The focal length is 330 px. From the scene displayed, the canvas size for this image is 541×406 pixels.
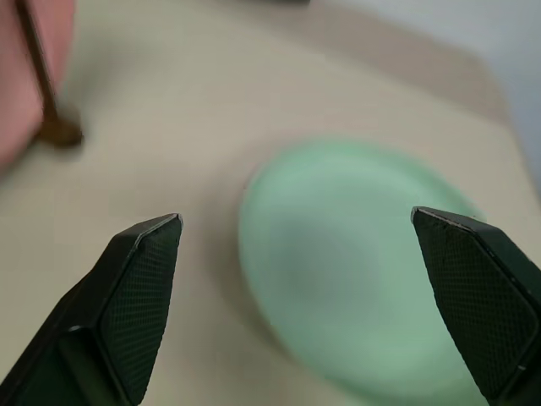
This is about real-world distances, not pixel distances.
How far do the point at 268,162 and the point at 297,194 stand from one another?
0.044 m

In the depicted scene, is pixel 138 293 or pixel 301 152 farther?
pixel 301 152

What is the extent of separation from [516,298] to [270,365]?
12.8 cm

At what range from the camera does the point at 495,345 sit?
66 millimetres

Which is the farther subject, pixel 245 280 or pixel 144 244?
pixel 245 280

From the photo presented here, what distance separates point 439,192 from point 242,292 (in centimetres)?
18.4

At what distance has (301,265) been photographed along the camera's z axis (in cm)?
20.4

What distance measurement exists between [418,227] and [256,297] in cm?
11.0

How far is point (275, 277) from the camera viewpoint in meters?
0.197

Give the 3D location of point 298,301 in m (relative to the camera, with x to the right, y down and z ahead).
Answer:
(0.019, 0.057, 0.190)

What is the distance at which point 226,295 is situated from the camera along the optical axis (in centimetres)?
18.3

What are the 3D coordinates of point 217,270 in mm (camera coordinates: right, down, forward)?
(-28, 39, 191)

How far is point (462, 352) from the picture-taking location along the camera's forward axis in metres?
0.078

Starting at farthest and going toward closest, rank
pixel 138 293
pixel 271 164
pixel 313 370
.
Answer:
1. pixel 271 164
2. pixel 313 370
3. pixel 138 293

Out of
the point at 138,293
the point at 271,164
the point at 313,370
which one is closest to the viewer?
the point at 138,293

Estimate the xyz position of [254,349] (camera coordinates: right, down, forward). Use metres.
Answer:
(-0.006, 0.074, 0.167)

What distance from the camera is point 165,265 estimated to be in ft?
0.287

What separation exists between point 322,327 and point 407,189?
0.472 ft

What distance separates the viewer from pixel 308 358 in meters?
0.171

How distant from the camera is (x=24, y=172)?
0.665ft

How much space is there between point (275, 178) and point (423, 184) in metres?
0.130

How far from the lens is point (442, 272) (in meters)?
0.086
